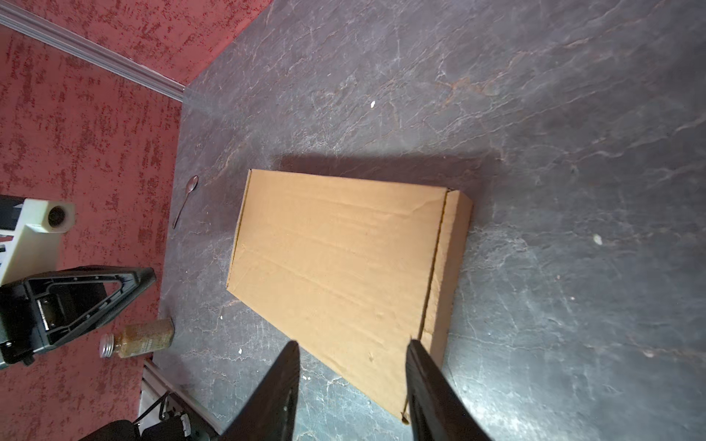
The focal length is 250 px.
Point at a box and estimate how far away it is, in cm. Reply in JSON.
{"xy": [349, 250], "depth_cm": 22.5}
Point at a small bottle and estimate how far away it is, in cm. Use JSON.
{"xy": [141, 339], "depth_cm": 51.6}
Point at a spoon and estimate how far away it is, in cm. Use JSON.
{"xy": [192, 182], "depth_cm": 59.8}
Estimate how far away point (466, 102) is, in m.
0.228
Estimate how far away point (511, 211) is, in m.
0.196
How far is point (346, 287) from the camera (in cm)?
22.2
